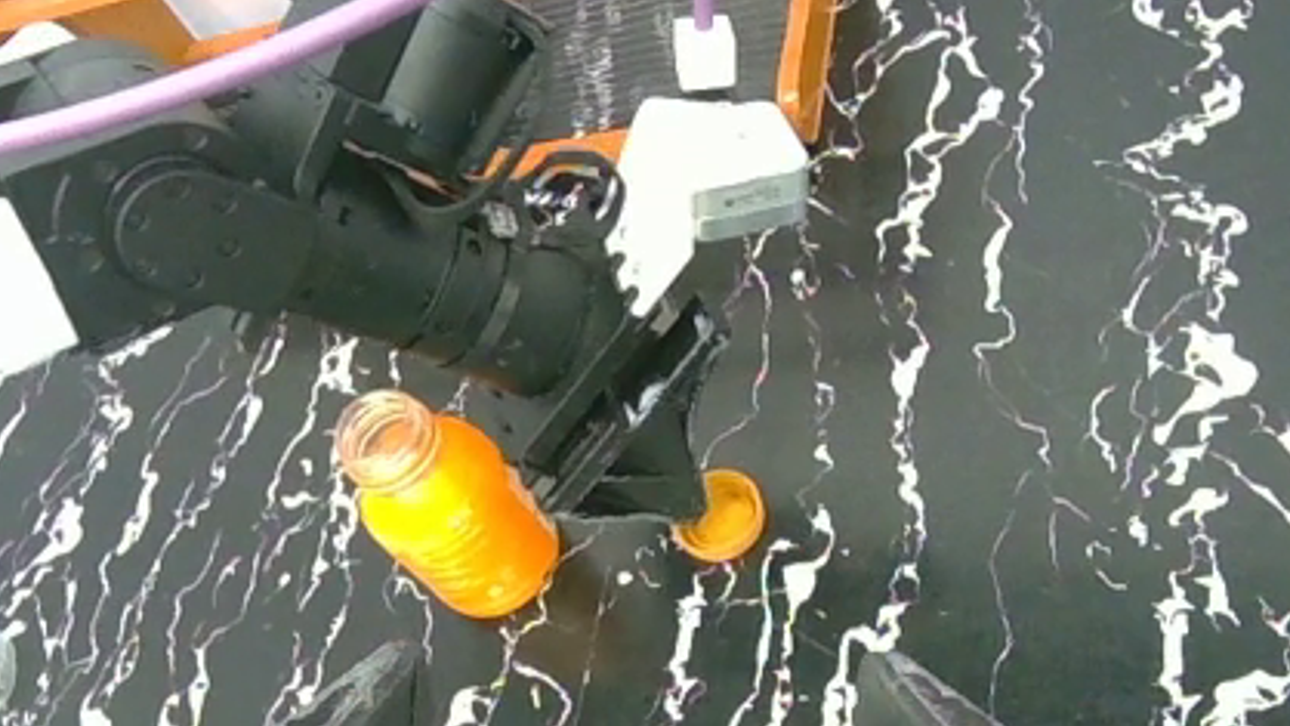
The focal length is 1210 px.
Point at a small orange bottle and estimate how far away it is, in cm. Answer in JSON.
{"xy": [442, 502], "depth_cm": 48.7}
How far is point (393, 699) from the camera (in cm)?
13.1
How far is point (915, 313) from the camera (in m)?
0.553
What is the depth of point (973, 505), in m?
0.495
